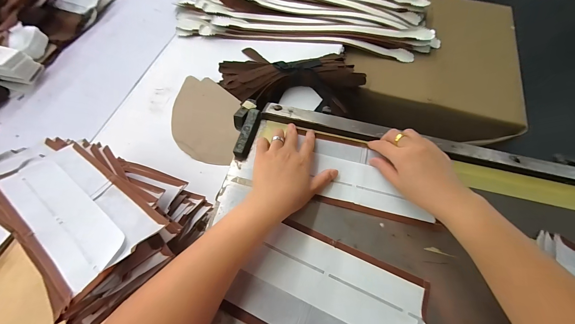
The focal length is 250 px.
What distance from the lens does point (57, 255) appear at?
0.264 m

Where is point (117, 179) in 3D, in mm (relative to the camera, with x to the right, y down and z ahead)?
(-225, 23, 325)

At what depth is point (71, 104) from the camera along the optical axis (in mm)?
563

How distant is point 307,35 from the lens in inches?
26.46

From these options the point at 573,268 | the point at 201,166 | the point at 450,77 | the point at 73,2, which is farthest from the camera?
the point at 73,2

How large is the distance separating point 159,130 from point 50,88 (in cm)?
31.4

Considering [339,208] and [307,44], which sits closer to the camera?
[339,208]

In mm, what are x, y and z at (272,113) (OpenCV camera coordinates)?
(-24, -76, 384)

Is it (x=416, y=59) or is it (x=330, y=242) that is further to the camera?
(x=416, y=59)

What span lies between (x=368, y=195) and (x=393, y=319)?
0.144 metres

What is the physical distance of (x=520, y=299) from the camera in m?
0.230

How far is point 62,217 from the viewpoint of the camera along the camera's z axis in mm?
294

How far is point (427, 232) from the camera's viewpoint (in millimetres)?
321

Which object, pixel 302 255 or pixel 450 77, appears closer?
pixel 302 255

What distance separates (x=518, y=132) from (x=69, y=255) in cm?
85.4

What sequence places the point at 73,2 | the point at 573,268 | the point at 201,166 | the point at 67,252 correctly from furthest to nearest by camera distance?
the point at 73,2
the point at 201,166
the point at 573,268
the point at 67,252

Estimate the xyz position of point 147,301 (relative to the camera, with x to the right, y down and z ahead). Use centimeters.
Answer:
(-12.4, 12.3, 21.8)

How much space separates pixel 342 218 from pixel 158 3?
0.831 metres

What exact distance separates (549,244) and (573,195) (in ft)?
0.389

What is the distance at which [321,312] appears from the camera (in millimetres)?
276

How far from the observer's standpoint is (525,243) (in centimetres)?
23.9

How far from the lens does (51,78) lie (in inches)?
23.60

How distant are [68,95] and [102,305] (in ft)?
1.790
